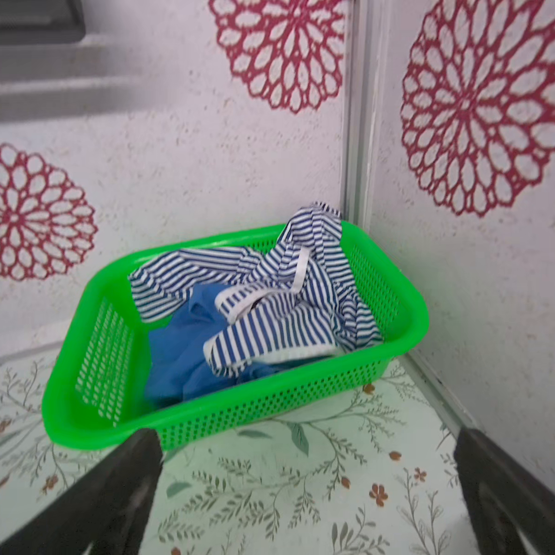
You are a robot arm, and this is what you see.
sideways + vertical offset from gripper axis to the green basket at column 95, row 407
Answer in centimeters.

In gripper coordinates, pointing the fingers straight at the green basket at column 95, row 407 calls for a shift of 20.6 cm left and 16.0 cm down.

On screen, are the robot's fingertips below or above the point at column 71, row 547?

In the picture, the robot's fingertips are above the point at column 71, row 547.

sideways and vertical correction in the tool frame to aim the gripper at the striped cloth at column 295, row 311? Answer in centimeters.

The gripper should go 1.3 cm left and 11.7 cm down.

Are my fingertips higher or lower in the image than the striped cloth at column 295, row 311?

The fingertips are lower in the image.

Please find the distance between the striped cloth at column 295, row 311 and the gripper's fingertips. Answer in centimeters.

Roughly 27.0 cm.

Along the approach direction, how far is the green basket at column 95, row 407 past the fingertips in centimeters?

Still 15.3 cm.

